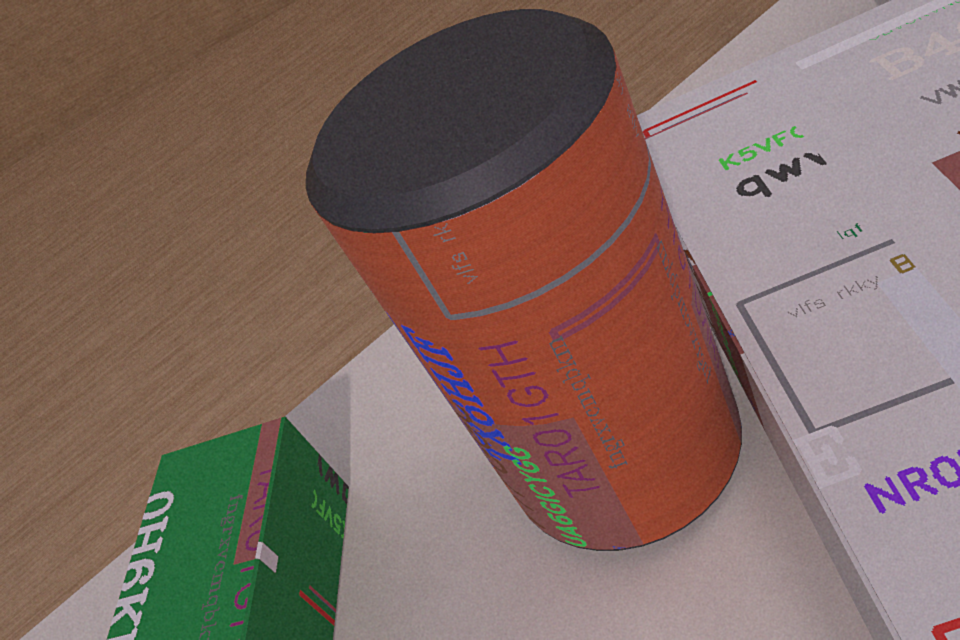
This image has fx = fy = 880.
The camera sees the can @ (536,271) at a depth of 0.16 metres.
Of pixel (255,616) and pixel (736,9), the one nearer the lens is pixel (255,616).
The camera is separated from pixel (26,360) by 2.22 metres.
